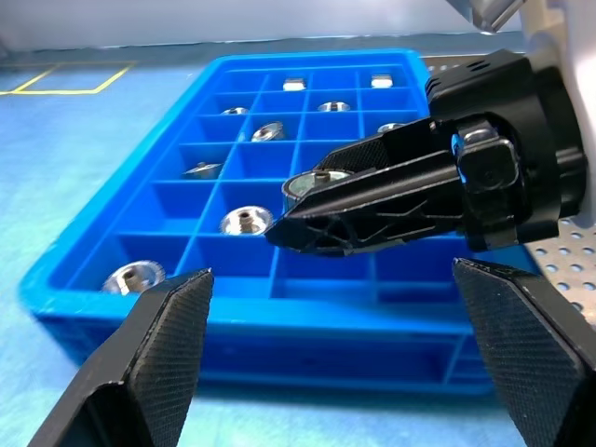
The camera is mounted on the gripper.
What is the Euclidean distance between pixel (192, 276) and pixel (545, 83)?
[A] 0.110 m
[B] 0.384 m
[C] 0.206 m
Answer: [A]
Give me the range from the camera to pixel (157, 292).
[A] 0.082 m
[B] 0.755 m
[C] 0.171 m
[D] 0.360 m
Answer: [A]
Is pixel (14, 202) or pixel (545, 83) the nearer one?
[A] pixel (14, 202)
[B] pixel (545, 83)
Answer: [B]
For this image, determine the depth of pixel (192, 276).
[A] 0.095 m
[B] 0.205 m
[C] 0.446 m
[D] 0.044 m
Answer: [A]
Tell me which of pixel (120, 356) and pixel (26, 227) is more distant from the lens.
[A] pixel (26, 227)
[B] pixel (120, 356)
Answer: [A]
